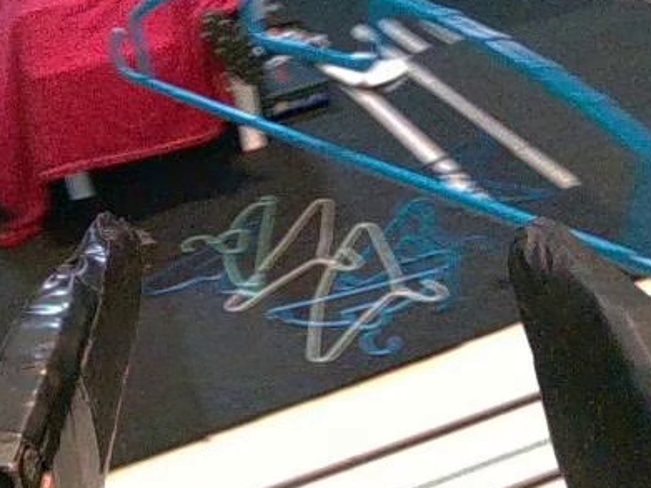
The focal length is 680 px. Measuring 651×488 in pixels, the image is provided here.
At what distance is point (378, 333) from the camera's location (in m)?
1.175

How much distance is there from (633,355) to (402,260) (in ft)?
4.079

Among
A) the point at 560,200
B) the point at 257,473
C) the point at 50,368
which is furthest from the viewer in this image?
the point at 560,200

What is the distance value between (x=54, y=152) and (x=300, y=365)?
2.060ft

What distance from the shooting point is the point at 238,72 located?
50.24 inches

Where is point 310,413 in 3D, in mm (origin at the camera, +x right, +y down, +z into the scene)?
(-25, 257, 1065)

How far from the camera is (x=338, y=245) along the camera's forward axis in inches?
53.67

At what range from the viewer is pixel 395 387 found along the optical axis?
1.094 metres

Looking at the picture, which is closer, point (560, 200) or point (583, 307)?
point (583, 307)

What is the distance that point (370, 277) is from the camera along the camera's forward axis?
1.287m

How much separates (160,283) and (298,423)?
426 mm

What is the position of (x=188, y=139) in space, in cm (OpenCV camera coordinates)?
(-27.7, -21.3, 135.7)

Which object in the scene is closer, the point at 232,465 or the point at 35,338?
the point at 35,338

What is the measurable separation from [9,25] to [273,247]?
701 millimetres

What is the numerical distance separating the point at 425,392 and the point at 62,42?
3.052 ft

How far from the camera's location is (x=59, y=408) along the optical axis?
0.070m

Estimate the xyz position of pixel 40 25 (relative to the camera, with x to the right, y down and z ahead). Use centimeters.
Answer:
(-56.6, -43.3, 127.8)

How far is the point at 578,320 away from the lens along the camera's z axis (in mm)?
85

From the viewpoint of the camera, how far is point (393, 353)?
1.142 metres

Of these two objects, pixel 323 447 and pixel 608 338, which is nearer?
pixel 608 338

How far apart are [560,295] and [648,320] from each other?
0.037ft

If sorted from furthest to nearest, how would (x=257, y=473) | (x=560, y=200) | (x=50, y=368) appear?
(x=560, y=200)
(x=257, y=473)
(x=50, y=368)

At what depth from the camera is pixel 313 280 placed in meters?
1.289
